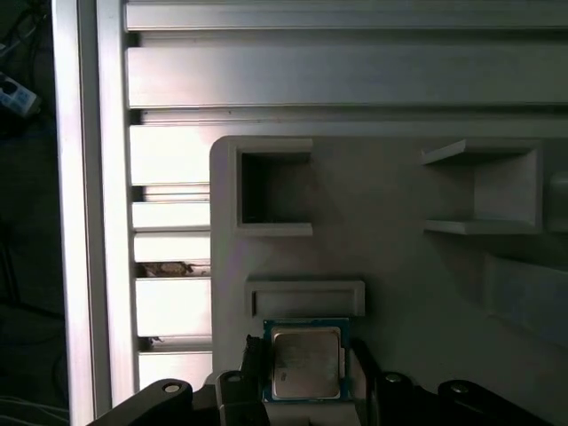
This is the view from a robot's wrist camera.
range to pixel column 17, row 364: 102.6 cm
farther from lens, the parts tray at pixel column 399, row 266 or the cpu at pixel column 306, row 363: the parts tray
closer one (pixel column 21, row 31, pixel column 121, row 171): pixel column 121, row 171
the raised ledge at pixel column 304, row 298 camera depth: 17.0 cm
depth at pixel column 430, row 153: 16.9 cm
